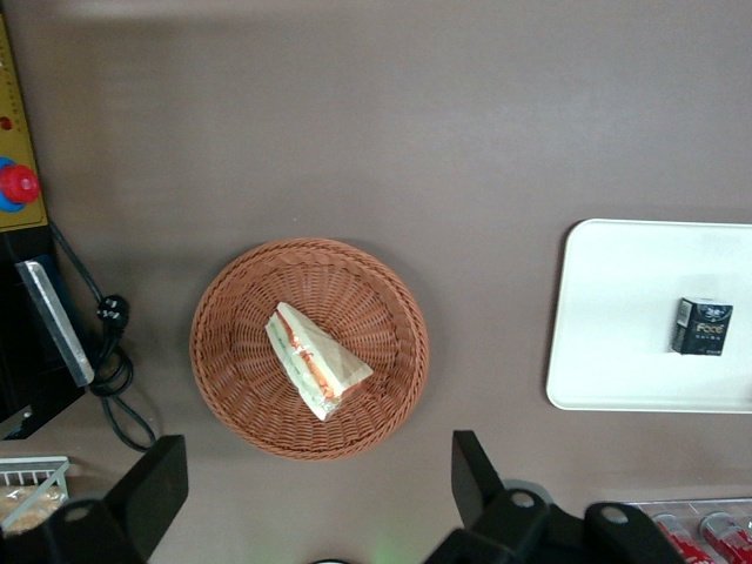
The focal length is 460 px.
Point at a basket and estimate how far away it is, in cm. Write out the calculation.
Location: (235, 353)
Endpoints: (190, 358), (428, 341)
Size in pixels = √((428 - 190)² + (358 - 341)²) = 239 px
True size ≈ 29.3 cm
Depth = focal length × true size / size in pixels = 460 × 29.3 / 239 = 56.4 cm
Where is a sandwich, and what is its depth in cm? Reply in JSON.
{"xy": [316, 362], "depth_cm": 51.5}
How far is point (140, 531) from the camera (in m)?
0.115
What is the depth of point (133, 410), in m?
0.636
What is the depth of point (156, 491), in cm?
12.4
